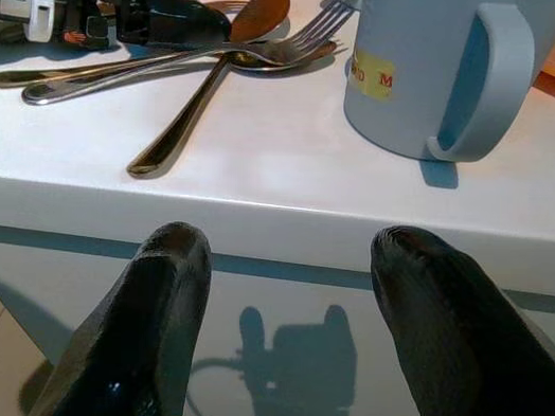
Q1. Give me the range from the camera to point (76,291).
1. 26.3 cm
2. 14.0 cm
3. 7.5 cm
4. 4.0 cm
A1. 1. 26.3 cm

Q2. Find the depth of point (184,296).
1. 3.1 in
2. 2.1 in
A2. 1. 3.1 in

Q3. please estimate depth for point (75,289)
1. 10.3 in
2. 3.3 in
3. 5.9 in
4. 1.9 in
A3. 1. 10.3 in

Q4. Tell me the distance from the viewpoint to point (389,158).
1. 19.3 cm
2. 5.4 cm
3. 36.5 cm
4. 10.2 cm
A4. 1. 19.3 cm

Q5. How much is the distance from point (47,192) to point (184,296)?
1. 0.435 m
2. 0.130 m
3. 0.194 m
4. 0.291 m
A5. 2. 0.130 m

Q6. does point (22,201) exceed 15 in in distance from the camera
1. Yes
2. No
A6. 2. No

